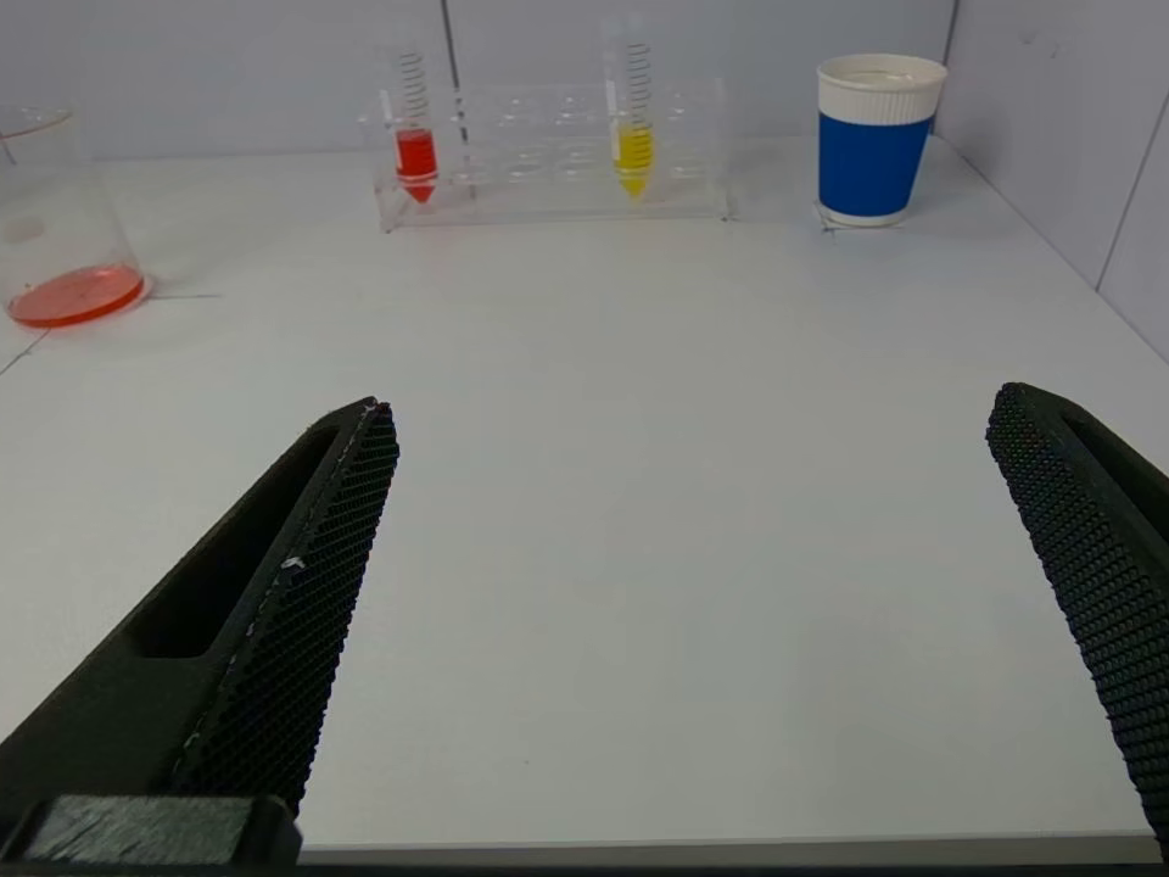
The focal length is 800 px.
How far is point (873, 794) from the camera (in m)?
0.22
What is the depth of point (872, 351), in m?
0.40
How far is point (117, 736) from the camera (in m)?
0.07
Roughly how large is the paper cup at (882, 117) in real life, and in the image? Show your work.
Real span ≈ 10.9 cm
Endpoints: (882, 54), (882, 224)
Span in the image = 224 - 54 = 170 px
